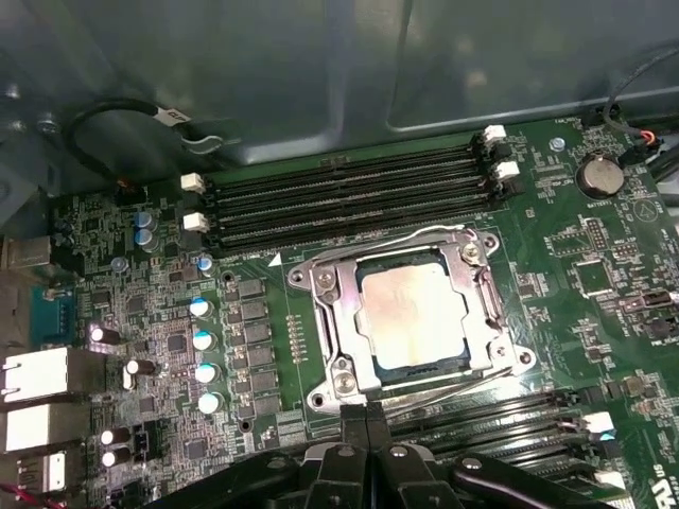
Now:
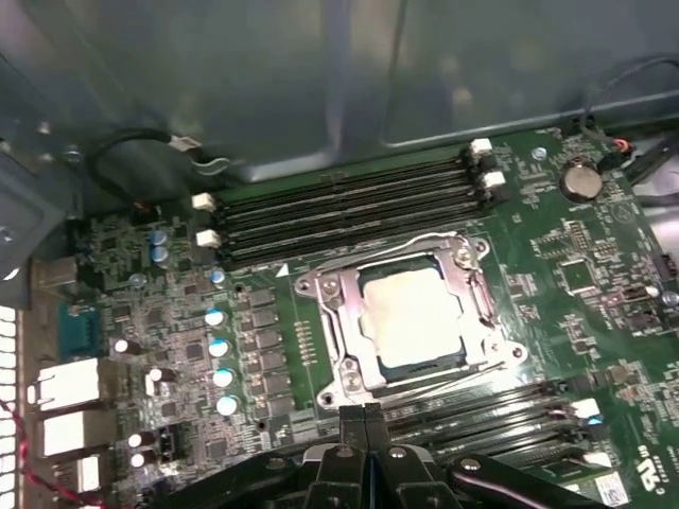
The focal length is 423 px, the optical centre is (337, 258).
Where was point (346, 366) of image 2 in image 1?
[339, 365]
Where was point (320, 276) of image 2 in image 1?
[316, 267]
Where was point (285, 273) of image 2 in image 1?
[278, 262]
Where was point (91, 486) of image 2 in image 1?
[57, 485]
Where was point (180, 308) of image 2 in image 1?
[164, 295]
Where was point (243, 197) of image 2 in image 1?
[236, 180]
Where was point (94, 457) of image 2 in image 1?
[62, 454]
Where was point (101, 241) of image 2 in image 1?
[82, 221]
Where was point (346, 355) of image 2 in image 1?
[339, 354]
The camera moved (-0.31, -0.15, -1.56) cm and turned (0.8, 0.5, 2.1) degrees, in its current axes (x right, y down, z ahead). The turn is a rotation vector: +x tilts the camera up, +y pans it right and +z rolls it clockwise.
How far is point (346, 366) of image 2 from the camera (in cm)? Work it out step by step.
Same point in image 1: (339, 365)
Lens distortion: small
Corrected for the turn = (339, 365) rotated by (-0.8, -0.5, -2.1) degrees = (339, 371)
Disparity in x = 339 - 346 = -7 px, too small to triangulate
Depth: about 19.8 cm
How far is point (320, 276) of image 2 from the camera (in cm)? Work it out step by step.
Same point in image 1: (316, 267)
Lens distortion: small
Corrected for the turn = (316, 267) rotated by (-0.8, -0.5, -2.1) degrees = (313, 274)
Disparity in x = 313 - 320 = -7 px, too small to triangulate
Depth: about 21.2 cm
